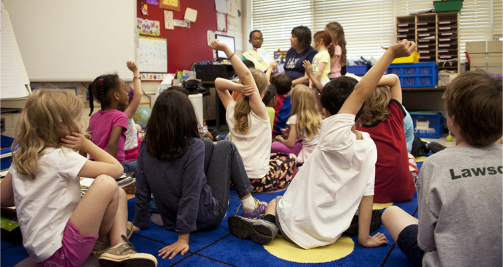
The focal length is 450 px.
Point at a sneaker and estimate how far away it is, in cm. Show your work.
Location: (252, 229)
Edges: (228, 223), (276, 234)
Apparent size = √((276 - 228)² + (234 - 223)²) = 49 px
Real size ≈ 19.6 cm
Distance from the camera = focal length × real size / apparent size = 450 × 19.6 / 49 = 180.0 cm
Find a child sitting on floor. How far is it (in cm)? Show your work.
Location: (330, 172)
Edges: (294, 242), (404, 40)
Apparent size = √((404 - 294)² + (242 - 40)²) = 230 px
Real size ≈ 85.3 cm
Distance from the camera = focal length × real size / apparent size = 450 × 85.3 / 230 = 166.9 cm
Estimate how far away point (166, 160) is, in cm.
177.6
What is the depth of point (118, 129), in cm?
231.3
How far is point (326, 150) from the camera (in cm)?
161.9
